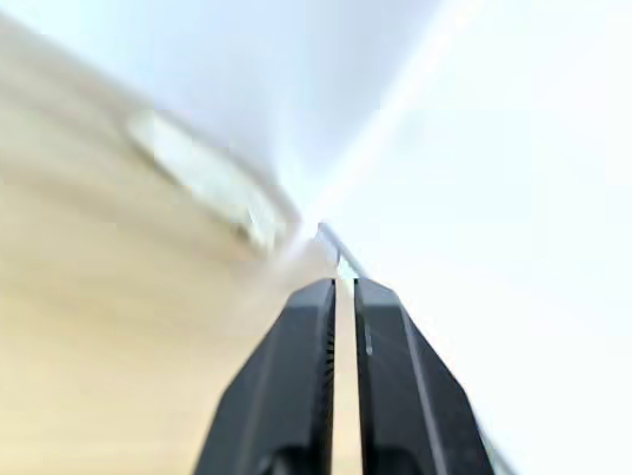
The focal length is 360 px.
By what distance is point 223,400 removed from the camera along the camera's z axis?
0.061m

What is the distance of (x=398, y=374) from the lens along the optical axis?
0.062 meters

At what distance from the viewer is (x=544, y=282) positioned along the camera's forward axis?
21.94 inches

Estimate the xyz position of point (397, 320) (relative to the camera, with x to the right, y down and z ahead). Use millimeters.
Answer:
(17, 17, 73)

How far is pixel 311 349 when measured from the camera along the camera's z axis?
2.59 inches

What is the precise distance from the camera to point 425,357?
2.58 inches

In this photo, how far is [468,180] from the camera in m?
0.678

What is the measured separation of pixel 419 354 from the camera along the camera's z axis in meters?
0.066

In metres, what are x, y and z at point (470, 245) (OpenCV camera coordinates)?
(0.280, 0.016, 0.651)

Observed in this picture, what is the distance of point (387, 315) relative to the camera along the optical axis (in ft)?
0.244

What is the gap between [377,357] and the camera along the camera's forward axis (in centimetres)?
6.4

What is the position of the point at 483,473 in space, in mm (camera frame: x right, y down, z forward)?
(24, 35, 50)
